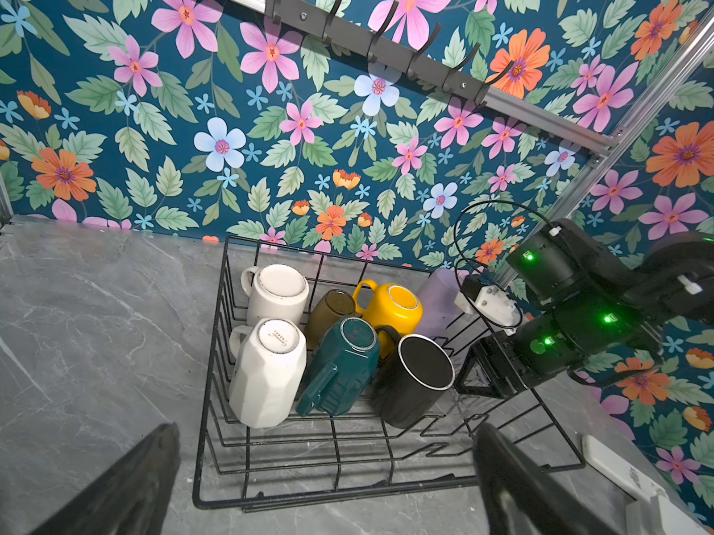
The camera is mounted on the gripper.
the spot at (407, 397) vs the lilac tumbler @ (437, 297) closest: The spot at (407, 397).
camera range to the spot at (461, 82): 21.3 inches.
real distance the lilac tumbler @ (437, 297) to the spot at (282, 206): 14.1 inches.
